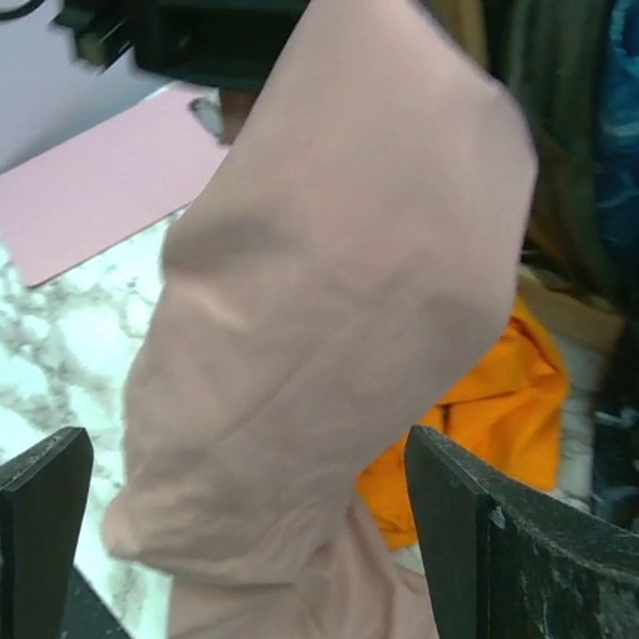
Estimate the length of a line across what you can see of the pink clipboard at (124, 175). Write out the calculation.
True span ≈ 27.3 cm
Opposite edges: (3, 238), (207, 132)
Span in the image = sqrt((207 - 3)^2 + (238 - 132)^2) = 230 px
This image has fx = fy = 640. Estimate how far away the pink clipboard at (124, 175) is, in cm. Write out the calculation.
Depth = focal length * true span / span in the image = 640 * 27.3 / 230 = 76.0 cm
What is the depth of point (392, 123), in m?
0.185
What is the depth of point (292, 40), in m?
0.179
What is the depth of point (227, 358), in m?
0.223
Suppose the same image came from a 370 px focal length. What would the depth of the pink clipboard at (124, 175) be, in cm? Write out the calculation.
Depth = focal length * true span / span in the image = 370 * 27.3 / 230 = 43.9 cm
